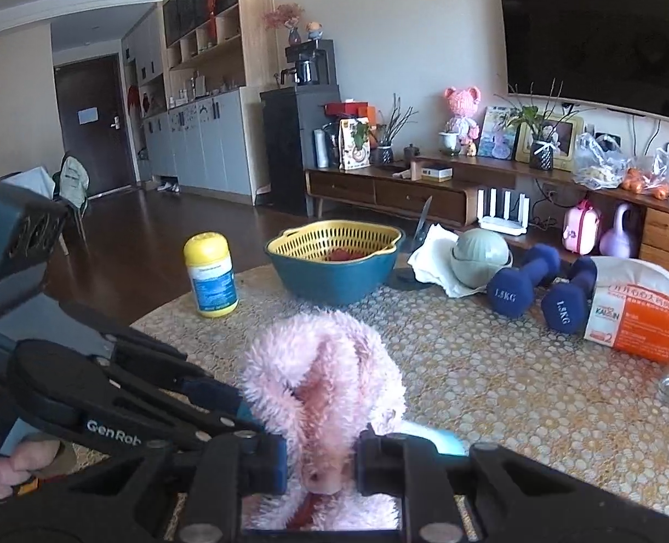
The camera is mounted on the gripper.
- What's the length of the vector from the pink cloth at (326,381) to the yellow-capped jar at (211,275)? Give it in meters.
- Around 0.460 metres
- What's the length of the vector from point (455,435) to point (407,302)? Give it in meters.
- Around 0.262 metres
- What's the length of the vector from point (219,360) to point (574,376)? Give it in meters.
- Around 0.416 metres
